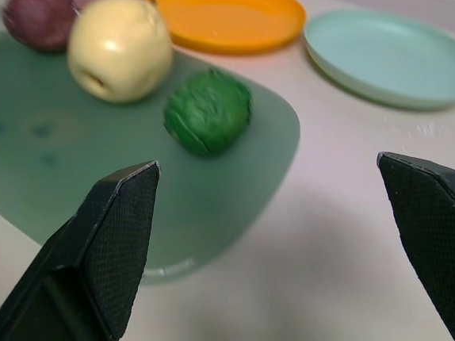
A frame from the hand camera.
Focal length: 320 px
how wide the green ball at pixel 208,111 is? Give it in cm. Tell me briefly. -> It's about 5 cm across.
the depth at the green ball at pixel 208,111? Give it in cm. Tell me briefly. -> 19 cm from the camera.
